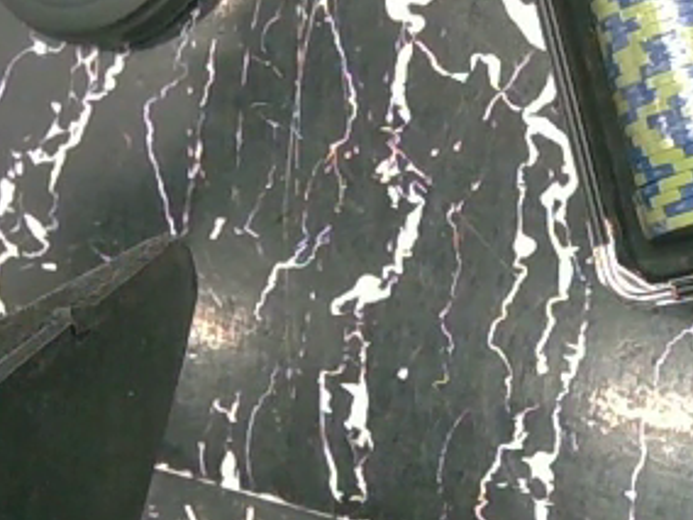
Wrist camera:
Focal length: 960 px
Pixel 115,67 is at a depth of 371 mm.
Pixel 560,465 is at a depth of 305 mm.
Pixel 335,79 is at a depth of 331 mm.
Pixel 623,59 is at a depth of 245 mm.
